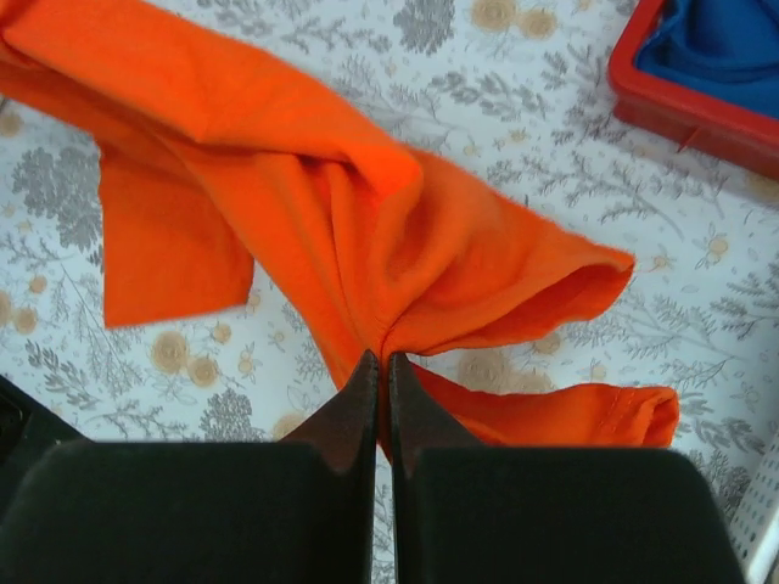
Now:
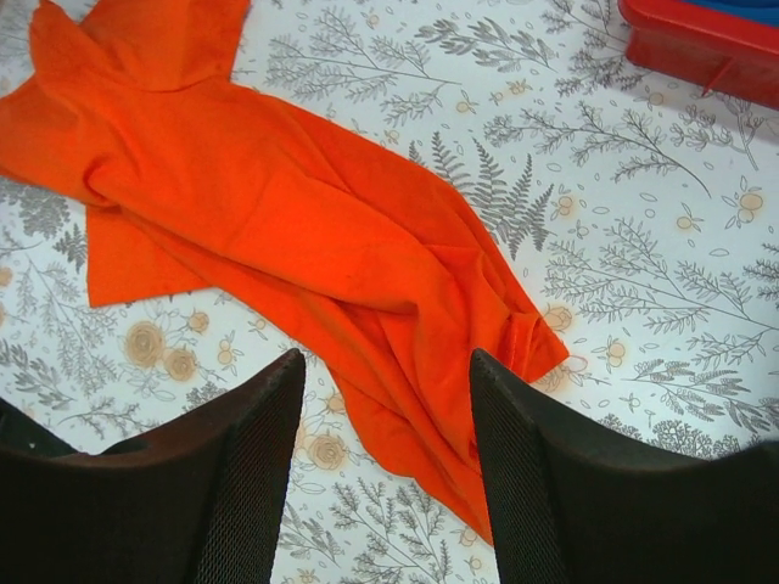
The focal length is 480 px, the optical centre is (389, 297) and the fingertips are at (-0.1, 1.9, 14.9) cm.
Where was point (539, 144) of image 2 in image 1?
[536, 186]
